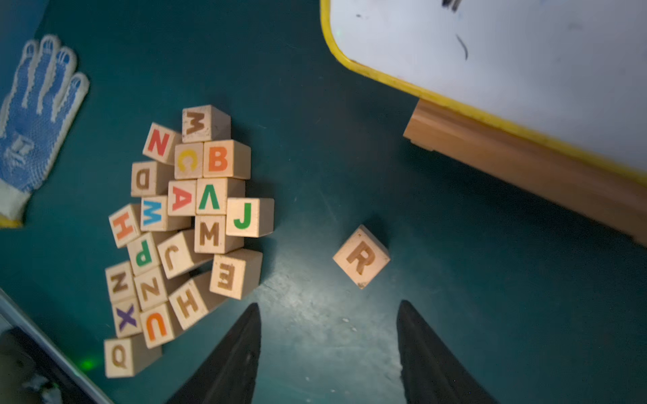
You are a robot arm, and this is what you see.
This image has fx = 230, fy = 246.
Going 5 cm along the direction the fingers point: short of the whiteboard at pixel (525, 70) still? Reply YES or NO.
YES
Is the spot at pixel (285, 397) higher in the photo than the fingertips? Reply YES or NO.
NO
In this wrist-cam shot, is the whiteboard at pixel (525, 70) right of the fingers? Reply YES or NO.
YES
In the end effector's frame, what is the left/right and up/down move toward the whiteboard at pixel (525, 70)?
9.8 cm right; 8.9 cm up
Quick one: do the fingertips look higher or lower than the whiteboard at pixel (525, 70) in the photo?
lower
